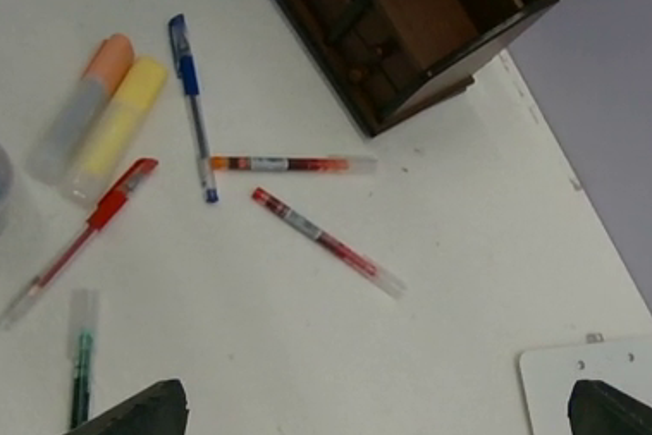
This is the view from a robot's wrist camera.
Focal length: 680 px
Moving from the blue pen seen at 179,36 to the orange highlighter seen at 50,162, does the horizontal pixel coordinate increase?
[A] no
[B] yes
A
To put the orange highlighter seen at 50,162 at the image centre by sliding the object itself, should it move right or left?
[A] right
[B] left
A
